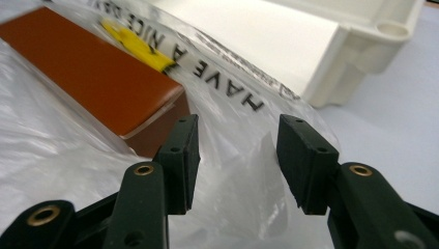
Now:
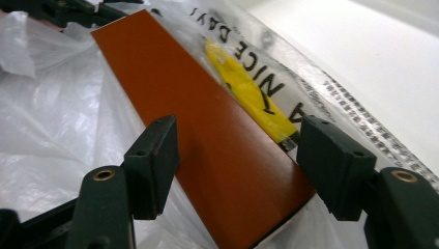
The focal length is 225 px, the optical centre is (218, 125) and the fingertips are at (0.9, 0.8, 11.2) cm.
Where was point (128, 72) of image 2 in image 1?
[35, 55]
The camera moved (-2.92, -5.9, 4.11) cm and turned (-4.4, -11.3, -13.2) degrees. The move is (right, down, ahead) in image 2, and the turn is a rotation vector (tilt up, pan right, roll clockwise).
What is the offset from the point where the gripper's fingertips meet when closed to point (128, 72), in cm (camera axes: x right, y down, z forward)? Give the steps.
Match in image 1: (35, 55)
Lens distortion: small
Without the rotation = (35, 55) rotated by (4.4, 11.3, 13.2) degrees = (114, 13)
Shift in y = 13 − 72 = -59 px
Pixels from centre = 13 − 125 = -112 px
Depth = (focal length × move down − pixels from centre × move ahead) / shift = (225 × (-5.9) − (-112) × 4.11) / (-59) = (-1327.5 − (-460.32)) / (-59) = -867.18 / (-59) = 14.7 cm
Right of the camera = (x − centre x) × depth / focal length = (128 − 218) × 14.7 / 225 = -5.9 cm
Down from the camera = (y − centre y) × depth / focal length = (72 − 125) × 14.7 / 225 = -3.5 cm
Offset = (right, down, depth) − fingertips = (-5.9, -3.5, 14.7) − (0.9, 0.8, 11.2) = (-6.8, -4.3, 3.5) cm
Between the fingers? no
